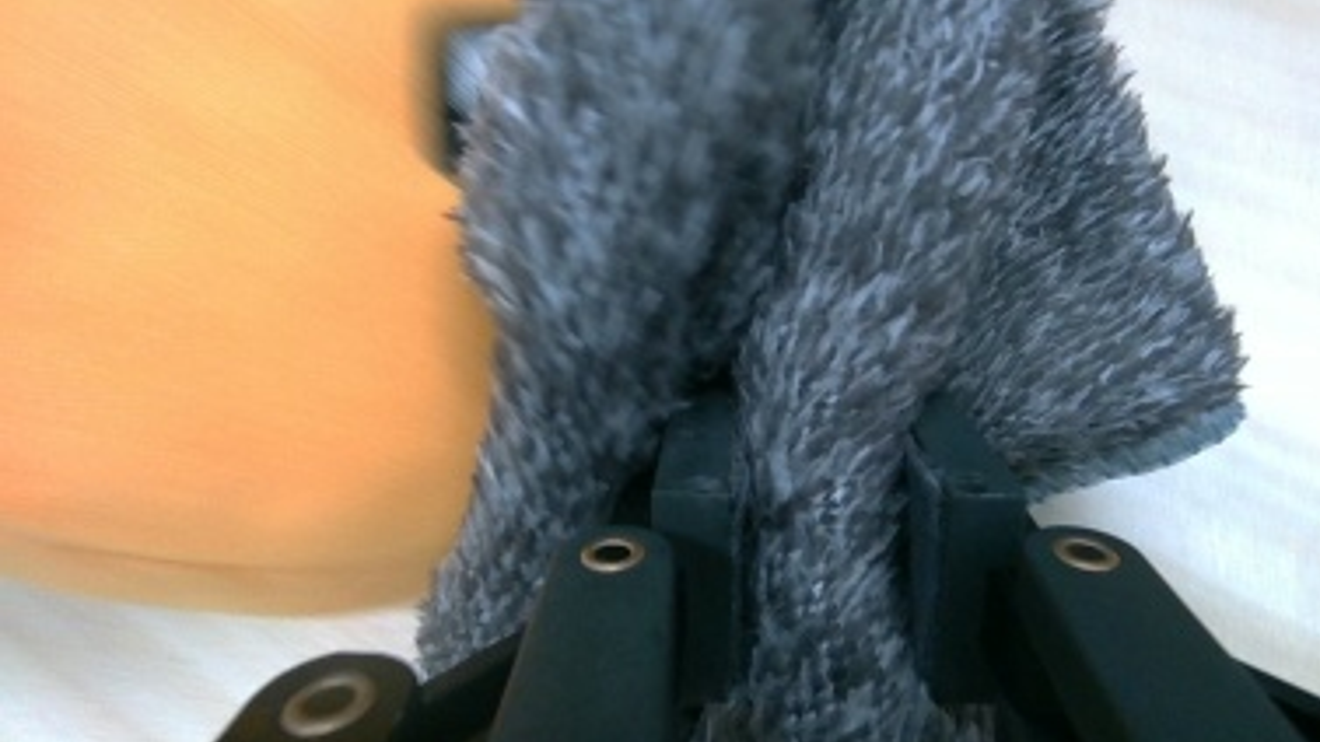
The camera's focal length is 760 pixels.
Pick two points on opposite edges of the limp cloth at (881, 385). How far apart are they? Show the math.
Actual size ≈ 9.9 cm
Opposite edges: (498, 385), (1241, 385)
Apparent size = 1241 − 498 = 743 px
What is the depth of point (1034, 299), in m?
0.108
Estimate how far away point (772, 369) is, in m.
0.087
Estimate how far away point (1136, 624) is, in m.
0.060
